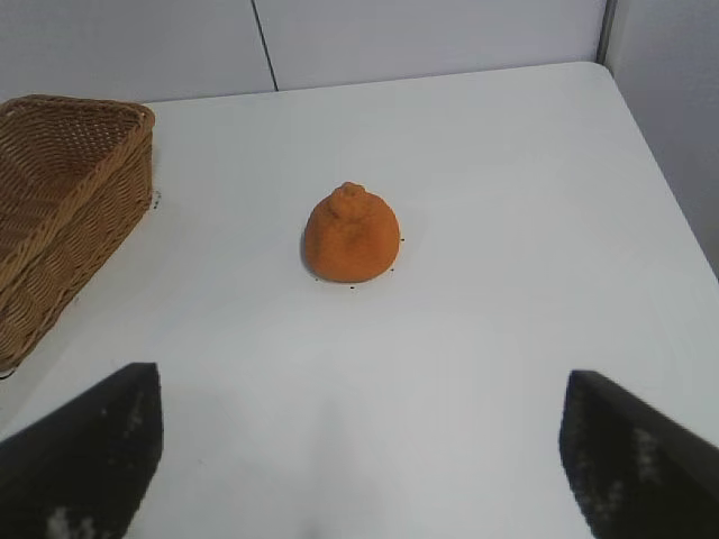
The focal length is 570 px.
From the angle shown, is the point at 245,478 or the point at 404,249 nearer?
the point at 245,478

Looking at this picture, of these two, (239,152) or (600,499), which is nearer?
(600,499)

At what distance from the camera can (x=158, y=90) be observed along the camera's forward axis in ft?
2.366

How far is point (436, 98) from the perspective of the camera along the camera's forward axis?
2.176 ft

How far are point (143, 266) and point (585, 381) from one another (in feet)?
1.541

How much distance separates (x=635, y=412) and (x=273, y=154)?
21.90 inches

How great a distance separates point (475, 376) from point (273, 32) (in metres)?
0.466

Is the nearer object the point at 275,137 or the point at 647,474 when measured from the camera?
the point at 647,474

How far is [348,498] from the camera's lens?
35.5cm

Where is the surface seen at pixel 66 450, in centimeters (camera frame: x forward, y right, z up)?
(8.5, -4.3, -2.8)

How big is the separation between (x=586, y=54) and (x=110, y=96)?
58.2cm

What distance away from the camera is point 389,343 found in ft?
1.412

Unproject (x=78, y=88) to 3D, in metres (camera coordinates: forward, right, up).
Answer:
(0.720, -0.352, 0.209)

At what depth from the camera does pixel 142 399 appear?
0.110 m

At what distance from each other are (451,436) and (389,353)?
7.7cm

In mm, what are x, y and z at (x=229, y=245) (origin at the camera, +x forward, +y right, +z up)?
(525, -122, 11)

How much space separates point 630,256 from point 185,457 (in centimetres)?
36.8

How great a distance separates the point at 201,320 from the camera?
0.465 metres

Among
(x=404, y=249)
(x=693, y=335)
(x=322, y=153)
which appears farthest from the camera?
(x=322, y=153)

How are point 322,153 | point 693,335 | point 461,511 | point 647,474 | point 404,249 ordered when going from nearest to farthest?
point 647,474 → point 461,511 → point 693,335 → point 404,249 → point 322,153

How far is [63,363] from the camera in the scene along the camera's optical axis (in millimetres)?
450

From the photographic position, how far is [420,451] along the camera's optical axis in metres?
0.370

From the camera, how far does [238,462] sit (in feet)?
1.241
